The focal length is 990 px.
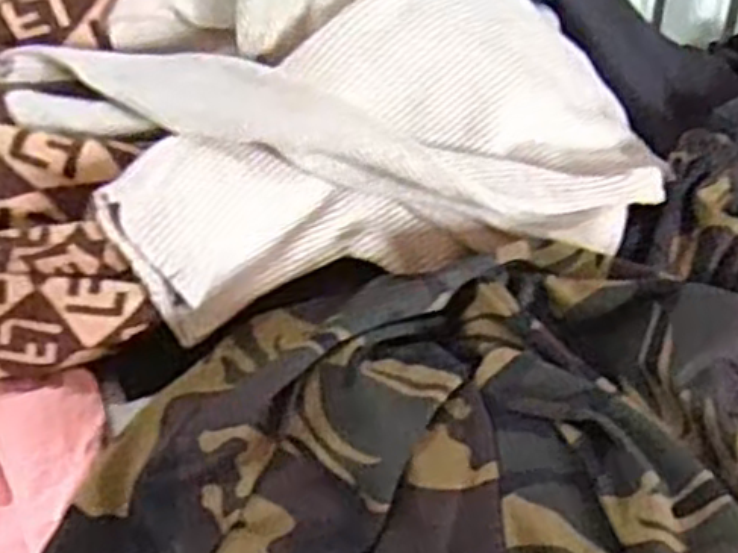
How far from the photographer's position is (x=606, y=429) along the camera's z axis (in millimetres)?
511

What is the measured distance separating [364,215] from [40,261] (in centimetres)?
19.2

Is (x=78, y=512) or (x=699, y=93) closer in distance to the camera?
(x=78, y=512)

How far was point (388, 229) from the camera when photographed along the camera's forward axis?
2.054 ft

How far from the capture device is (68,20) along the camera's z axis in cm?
68.1

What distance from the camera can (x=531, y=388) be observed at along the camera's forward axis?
1.762ft

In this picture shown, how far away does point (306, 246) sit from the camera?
621mm

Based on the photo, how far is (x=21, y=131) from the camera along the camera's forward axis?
596 mm

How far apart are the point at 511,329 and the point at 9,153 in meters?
0.31

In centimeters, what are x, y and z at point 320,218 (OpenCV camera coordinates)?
(-2.9, -3.6, 62.4)

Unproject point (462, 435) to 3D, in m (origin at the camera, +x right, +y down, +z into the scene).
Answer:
(0.050, 0.084, 0.518)

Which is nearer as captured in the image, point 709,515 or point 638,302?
point 709,515

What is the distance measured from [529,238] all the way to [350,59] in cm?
15.5

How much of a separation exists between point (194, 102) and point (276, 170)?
0.06 metres

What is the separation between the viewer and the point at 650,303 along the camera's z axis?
0.56m

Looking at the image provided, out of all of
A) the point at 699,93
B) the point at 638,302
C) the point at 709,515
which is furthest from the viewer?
the point at 699,93

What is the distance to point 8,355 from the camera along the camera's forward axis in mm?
600

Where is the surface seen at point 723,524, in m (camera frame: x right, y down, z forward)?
(0.179, 0.125, 0.485)

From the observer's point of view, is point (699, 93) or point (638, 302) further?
point (699, 93)

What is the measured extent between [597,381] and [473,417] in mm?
77

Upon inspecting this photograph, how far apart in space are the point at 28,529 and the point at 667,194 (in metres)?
0.44

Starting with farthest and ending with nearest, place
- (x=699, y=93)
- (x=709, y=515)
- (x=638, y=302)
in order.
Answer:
(x=699, y=93)
(x=638, y=302)
(x=709, y=515)

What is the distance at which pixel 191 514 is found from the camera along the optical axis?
52.2 centimetres
